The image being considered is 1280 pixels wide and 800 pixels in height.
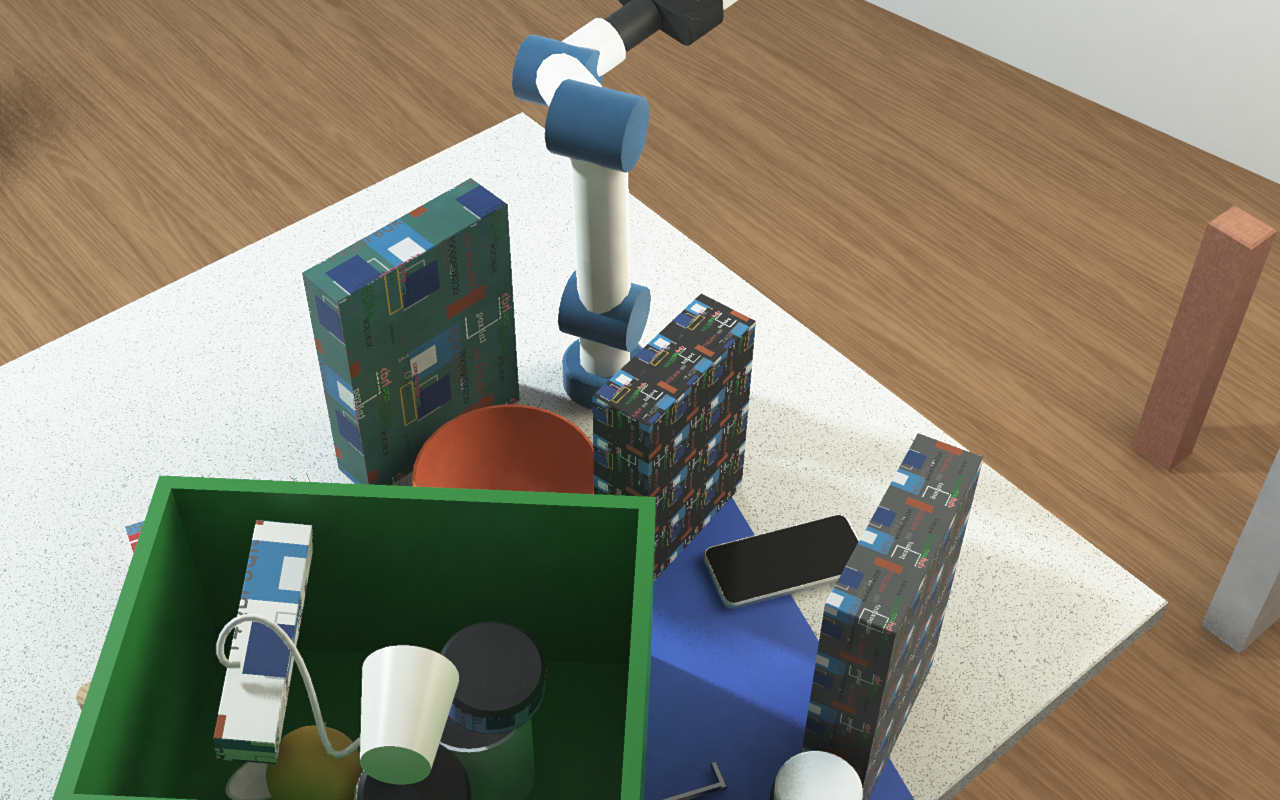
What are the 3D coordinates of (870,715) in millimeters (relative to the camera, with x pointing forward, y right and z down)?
(1222, 172, 236)

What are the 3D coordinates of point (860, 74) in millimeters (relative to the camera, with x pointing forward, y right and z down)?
(3545, 479, -707)

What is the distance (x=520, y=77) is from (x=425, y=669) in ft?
2.27

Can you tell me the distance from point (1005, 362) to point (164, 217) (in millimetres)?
1633

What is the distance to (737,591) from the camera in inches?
59.20

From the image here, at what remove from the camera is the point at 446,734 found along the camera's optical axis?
1.39 meters

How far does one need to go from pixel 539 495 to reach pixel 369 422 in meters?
0.28

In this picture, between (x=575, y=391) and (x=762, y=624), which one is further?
(x=575, y=391)

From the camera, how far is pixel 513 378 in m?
1.65

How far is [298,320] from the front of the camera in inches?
69.17

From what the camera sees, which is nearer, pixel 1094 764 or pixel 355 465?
pixel 355 465

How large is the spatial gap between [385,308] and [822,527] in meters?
0.46

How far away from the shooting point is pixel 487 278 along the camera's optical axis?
152.8cm

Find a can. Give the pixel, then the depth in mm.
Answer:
(495, 677), 1267 mm

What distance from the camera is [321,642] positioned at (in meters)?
1.45

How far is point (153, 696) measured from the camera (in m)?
1.28

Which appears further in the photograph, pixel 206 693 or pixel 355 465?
pixel 355 465

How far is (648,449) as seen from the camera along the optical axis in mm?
1370
